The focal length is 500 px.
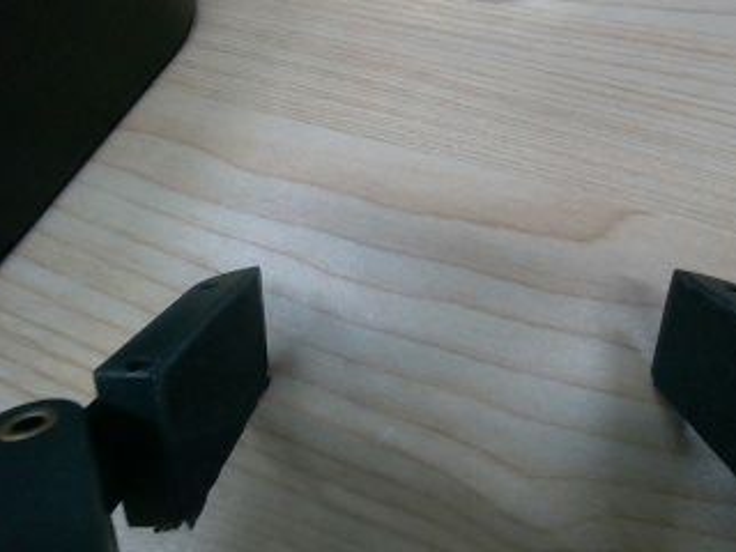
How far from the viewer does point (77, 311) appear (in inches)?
4.49

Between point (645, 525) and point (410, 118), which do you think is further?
point (410, 118)

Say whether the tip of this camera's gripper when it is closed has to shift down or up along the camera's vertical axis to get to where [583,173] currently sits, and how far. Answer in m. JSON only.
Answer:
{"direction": "up", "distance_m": 0.034}

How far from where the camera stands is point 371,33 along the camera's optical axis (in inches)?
5.91

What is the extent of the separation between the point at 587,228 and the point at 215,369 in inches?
3.41

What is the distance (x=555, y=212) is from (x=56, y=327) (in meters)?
0.114

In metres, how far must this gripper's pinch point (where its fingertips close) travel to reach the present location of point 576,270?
0.030

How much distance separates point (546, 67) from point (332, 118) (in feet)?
0.205

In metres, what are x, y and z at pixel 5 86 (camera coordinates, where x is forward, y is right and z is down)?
(0.109, -0.075, -0.039)

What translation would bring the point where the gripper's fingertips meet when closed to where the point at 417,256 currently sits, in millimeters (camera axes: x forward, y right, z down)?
(2, -7, -13)

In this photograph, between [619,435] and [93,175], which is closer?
[619,435]

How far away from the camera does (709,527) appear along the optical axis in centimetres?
8.3

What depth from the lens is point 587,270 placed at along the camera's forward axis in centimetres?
10.8

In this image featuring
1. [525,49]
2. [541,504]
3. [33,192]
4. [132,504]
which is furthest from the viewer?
[525,49]

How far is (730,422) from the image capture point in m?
0.069

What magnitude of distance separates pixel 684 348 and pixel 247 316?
73 millimetres

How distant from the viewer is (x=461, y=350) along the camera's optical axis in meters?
0.102

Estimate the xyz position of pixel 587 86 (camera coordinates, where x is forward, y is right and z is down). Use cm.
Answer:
(13.4, 6.1, -5.3)

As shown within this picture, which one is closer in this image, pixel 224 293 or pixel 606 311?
pixel 224 293

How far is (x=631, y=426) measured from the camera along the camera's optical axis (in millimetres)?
92

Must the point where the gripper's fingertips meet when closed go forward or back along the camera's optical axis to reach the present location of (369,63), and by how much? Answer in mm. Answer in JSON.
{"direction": "forward", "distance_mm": 33}

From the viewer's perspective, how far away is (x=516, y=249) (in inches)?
4.40

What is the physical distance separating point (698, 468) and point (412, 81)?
115mm

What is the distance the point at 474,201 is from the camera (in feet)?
0.390

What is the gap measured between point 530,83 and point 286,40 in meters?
0.073

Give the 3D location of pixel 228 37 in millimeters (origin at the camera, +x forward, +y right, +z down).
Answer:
(154, -42, -72)

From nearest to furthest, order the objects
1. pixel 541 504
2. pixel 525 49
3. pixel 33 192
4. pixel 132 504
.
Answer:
pixel 132 504 → pixel 541 504 → pixel 33 192 → pixel 525 49
